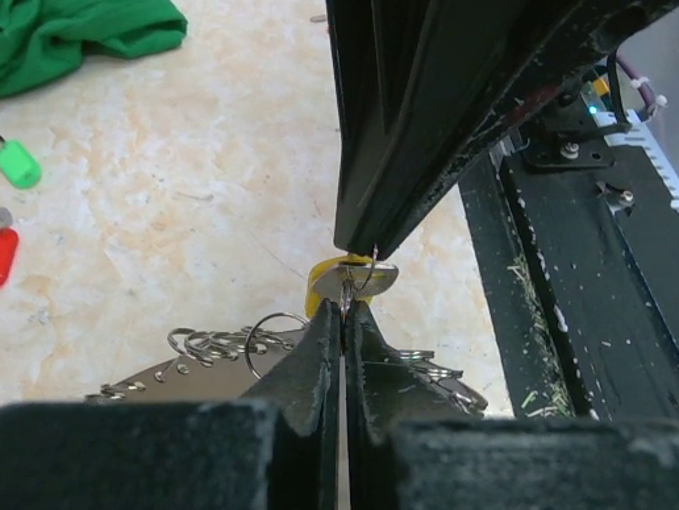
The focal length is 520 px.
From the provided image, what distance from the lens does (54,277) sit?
1.036 feet

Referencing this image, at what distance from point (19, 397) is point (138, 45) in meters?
0.313

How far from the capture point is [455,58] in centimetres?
9.4

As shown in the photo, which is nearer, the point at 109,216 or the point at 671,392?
the point at 671,392

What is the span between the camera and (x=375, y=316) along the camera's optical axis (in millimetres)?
307

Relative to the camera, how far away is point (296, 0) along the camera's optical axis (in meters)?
0.531

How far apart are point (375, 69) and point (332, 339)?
0.067 meters

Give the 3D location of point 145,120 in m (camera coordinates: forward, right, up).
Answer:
(0.407, -0.154, 0.107)

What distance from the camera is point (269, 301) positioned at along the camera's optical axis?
31.2 cm

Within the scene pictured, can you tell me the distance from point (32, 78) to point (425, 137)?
420 millimetres

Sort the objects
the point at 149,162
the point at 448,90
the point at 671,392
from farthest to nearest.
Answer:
the point at 149,162, the point at 671,392, the point at 448,90

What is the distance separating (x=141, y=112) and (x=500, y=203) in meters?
0.293

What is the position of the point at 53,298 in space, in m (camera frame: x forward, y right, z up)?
(0.307, -0.171, -0.026)

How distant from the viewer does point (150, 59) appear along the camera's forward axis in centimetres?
45.6

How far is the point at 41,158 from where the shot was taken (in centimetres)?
37.7

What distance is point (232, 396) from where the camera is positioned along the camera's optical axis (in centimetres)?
27.4

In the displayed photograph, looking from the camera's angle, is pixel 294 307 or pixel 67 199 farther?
pixel 67 199

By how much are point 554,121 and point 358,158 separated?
0.321m

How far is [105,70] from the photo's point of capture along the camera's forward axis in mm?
445

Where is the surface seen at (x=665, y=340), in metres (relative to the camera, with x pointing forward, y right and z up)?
(0.300, 0.192, -0.050)

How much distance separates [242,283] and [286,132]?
0.474 ft

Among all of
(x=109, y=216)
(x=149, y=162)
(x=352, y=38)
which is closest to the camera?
(x=352, y=38)

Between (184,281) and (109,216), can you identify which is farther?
(109,216)
